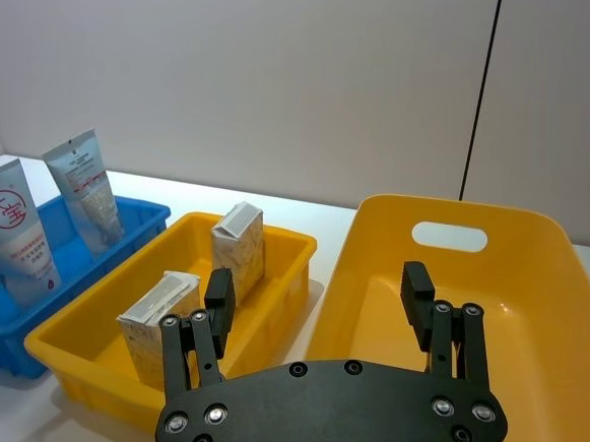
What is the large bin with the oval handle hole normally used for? Holding or carrying things
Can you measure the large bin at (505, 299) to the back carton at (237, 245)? 30.9 centimeters.
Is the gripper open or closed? Open
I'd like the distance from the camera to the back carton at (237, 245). 40.7 centimeters.
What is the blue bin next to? The blue bin is next to a yellow bin that holds two small boxes.
